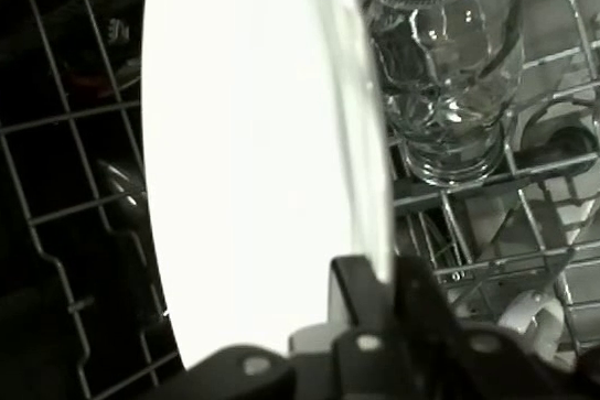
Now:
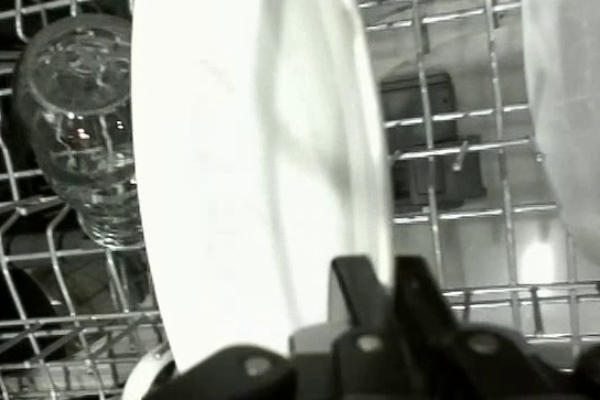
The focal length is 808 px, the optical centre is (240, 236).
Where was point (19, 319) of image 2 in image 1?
hidden
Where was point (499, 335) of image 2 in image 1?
on the gripper
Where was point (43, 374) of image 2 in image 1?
hidden
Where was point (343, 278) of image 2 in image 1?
on the gripper
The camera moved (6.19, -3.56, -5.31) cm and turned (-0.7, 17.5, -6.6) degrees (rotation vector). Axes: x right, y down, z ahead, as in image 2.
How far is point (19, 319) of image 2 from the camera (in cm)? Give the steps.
In image 1: hidden, so can't triangulate
Depth ≈ 58.8 cm
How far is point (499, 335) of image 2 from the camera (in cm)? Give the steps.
In image 1: it moves with the camera, so can't triangulate
Depth ≈ 13.0 cm
